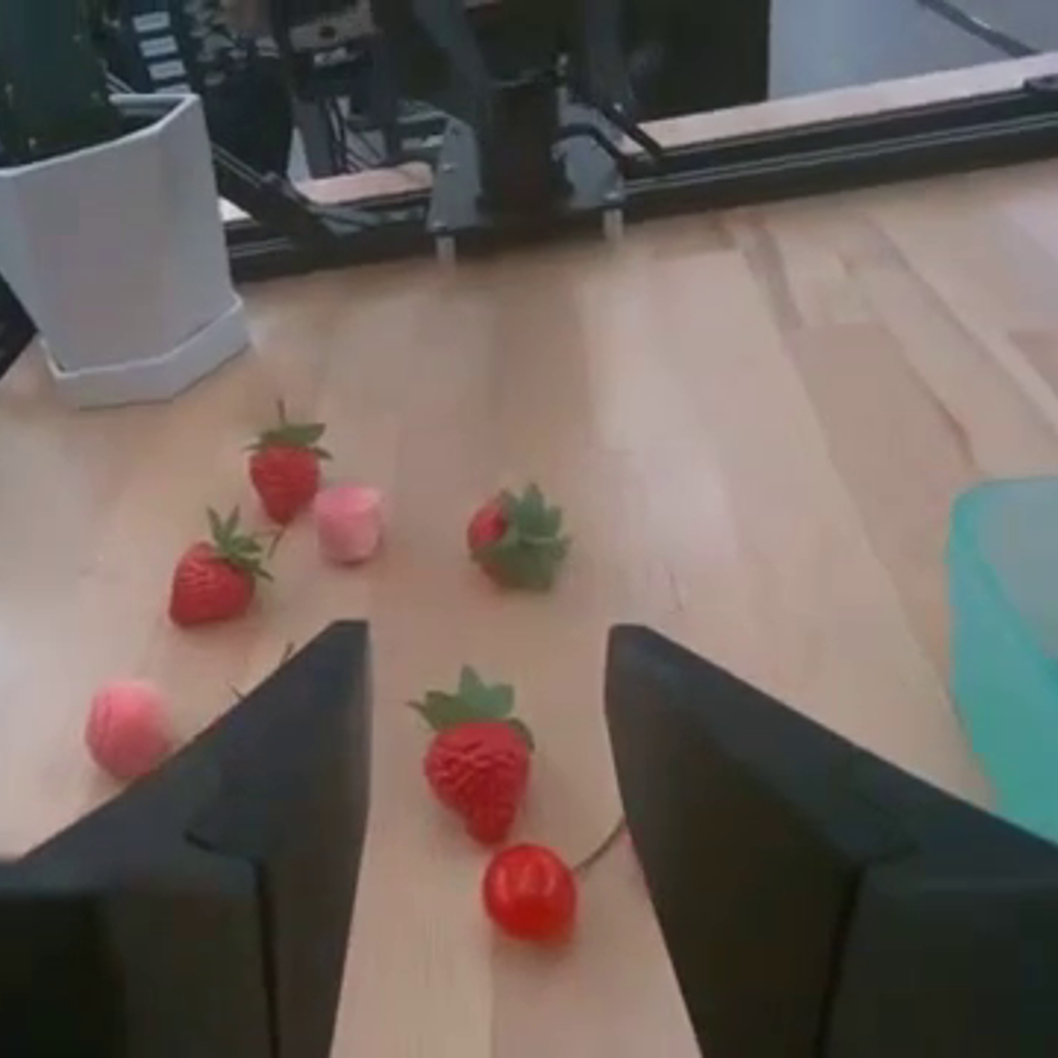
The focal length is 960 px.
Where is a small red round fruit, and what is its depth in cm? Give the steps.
Location: (530, 886)
Opposite edges: (529, 844), (529, 938)
Span in pixels = 938 − 844 = 94 px
Actual span ≈ 2.4 cm
Distance = focal length × actual span / span in pixels = 960 × 2.4 / 94 = 24.5 cm
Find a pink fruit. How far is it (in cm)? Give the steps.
Location: (124, 733)
Opposite edges: (86, 730), (163, 730)
Span in pixels = 163 − 86 = 77 px
Actual span ≈ 2.6 cm
Distance = focal length × actual span / span in pixels = 960 × 2.6 / 77 = 32.4 cm
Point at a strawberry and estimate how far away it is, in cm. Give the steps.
Location: (477, 762)
Opposite edges: (426, 779), (529, 735)
Span in pixels = √((529 − 426)² + (779 − 735)²) = 112 px
Actual span ≈ 3.4 cm
Distance = focal length × actual span / span in pixels = 960 × 3.4 / 112 = 29.1 cm
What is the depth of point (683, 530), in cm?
38.0
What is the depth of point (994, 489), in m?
0.267
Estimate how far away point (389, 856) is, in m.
0.291
